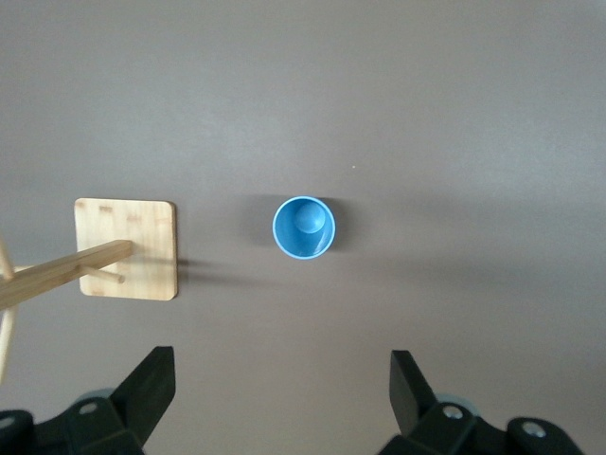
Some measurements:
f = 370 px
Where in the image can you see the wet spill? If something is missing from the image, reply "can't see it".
can't see it
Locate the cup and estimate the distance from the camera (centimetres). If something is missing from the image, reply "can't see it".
[303, 228], 56.2 centimetres
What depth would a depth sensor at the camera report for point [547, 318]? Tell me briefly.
55.9 centimetres, roughly.
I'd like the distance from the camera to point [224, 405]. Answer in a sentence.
It's about 62.3 centimetres away.
